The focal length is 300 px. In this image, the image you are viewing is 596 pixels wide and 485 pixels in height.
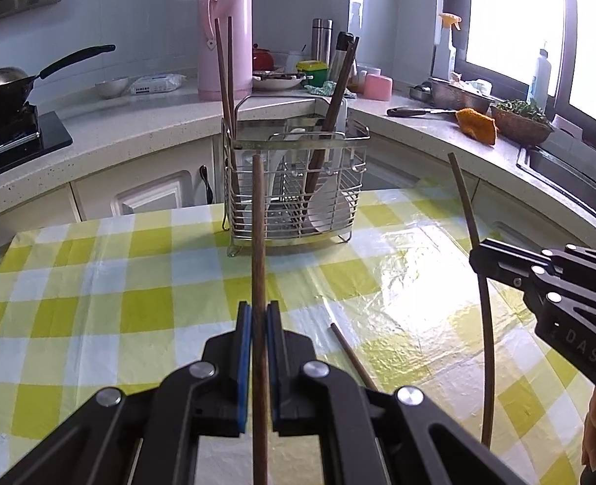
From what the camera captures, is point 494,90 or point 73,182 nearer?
point 73,182

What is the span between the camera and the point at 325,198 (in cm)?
37.4

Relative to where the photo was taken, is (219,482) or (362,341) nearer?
(219,482)

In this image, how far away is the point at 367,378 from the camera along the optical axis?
9.53 inches

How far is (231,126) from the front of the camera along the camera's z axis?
0.993ft

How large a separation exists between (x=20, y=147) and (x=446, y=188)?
0.88m

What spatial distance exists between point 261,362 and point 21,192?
450 millimetres

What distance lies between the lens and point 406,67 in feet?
3.28

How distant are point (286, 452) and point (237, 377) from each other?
16.5cm

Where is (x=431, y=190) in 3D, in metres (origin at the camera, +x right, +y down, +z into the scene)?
(0.272, -0.102, 0.565)

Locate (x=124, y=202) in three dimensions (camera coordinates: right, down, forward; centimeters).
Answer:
(-31.7, -7.4, 48.9)

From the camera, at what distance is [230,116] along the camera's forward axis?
30.3 cm

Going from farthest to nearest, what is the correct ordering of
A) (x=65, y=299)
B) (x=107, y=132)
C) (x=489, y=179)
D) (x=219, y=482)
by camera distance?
(x=489, y=179), (x=107, y=132), (x=65, y=299), (x=219, y=482)

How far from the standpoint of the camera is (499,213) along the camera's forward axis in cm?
51.7

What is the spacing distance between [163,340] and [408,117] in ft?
2.20

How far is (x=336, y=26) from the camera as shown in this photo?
774mm

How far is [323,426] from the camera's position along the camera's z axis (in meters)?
0.06

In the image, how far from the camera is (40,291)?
0.861ft

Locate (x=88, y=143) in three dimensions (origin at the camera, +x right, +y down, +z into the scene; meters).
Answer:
(-0.342, -0.166, 0.394)

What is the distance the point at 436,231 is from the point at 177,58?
3.391 feet

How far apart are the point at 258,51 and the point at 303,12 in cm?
22.1

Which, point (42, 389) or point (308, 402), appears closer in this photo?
point (308, 402)

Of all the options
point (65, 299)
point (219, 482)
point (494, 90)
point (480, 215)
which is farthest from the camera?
point (494, 90)
